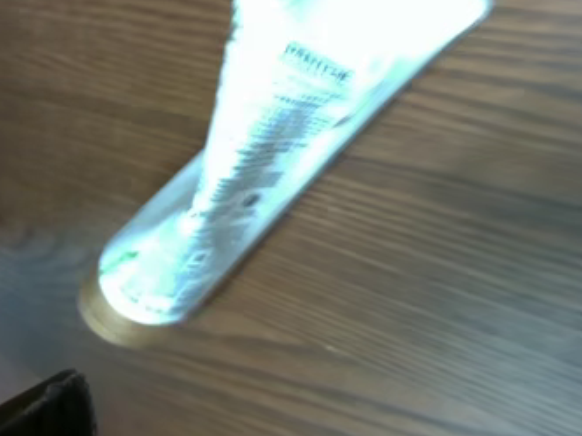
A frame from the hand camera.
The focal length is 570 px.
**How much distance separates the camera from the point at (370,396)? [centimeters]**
24.2 centimeters

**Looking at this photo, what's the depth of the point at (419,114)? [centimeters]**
19.3 centimeters

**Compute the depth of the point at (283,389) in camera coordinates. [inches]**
10.8 inches

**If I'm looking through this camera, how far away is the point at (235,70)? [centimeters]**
16.9 centimeters

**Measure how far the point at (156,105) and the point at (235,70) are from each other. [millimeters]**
113 millimeters

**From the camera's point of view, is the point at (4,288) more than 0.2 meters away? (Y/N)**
Y

